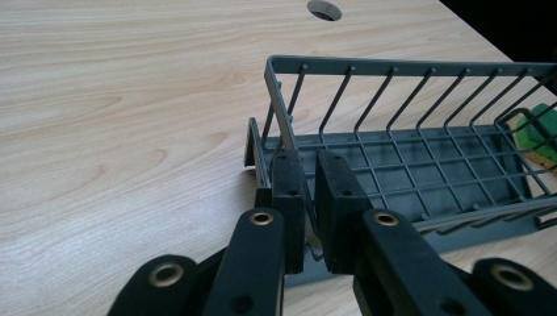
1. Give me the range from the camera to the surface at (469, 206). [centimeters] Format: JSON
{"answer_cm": 22.4}
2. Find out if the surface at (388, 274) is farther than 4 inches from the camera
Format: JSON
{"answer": false}
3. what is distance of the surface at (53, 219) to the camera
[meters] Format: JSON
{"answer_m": 0.175}
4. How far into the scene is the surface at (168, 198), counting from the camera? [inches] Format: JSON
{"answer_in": 7.8}
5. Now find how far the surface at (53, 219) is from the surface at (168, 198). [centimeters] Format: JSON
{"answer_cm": 6.8}
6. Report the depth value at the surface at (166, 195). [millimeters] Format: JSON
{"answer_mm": 200}
